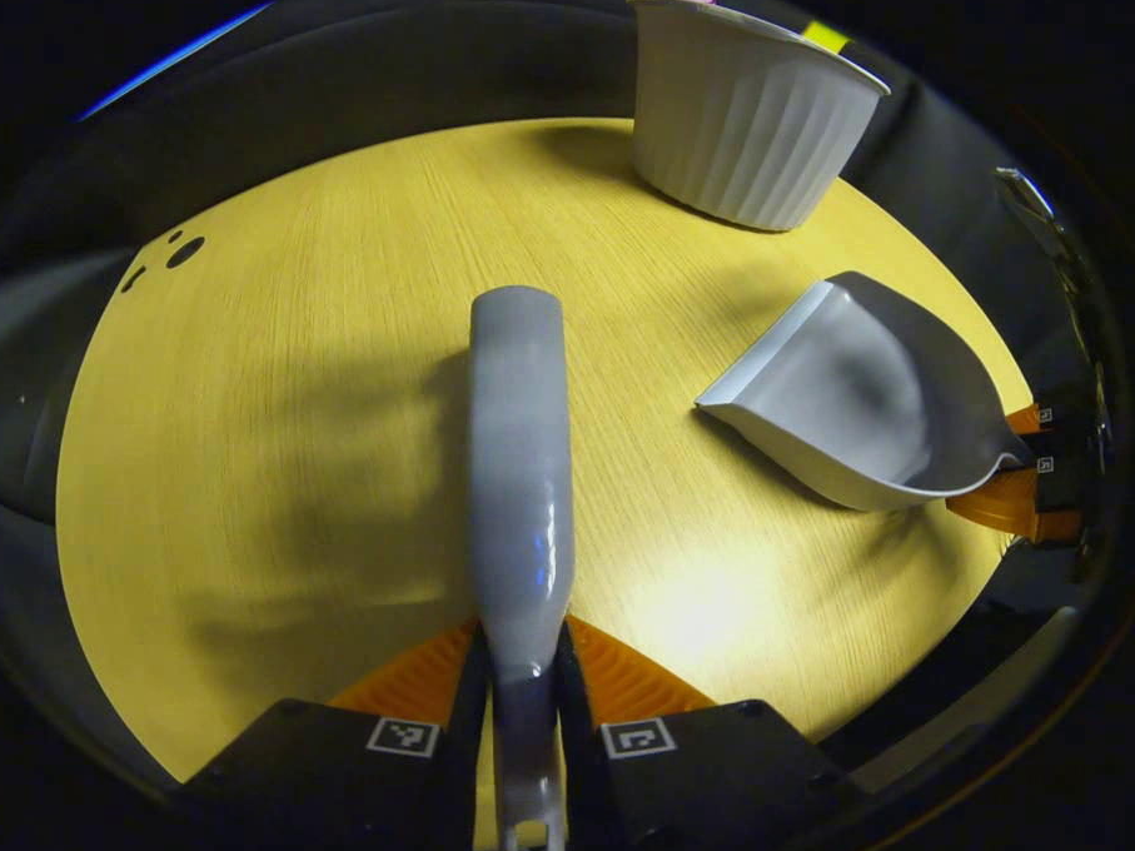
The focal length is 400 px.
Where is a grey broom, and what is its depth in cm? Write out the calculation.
Position in the image: (519, 459)
Edge pixels: (472, 574), (572, 573)
Apparent size = sqrt((572 - 472)^2 + (574 - 573)^2) = 100 px
True size: about 2.7 cm
Depth = focal length * true size / apparent size = 400 * 2.7 / 100 = 10.8 cm
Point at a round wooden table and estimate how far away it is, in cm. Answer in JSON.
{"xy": [287, 422], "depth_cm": 17.0}
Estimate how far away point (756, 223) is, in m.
0.207
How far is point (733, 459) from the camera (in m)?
0.162
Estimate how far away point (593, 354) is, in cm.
18.0
